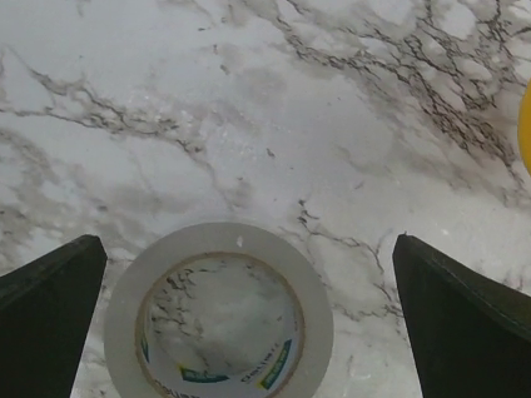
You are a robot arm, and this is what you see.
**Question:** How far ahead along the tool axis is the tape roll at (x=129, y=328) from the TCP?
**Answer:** The tape roll is 0.014 m ahead.

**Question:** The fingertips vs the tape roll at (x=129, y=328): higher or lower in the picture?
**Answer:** The fingertips are higher in the picture.

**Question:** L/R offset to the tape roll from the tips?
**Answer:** Around 0.059 m left.

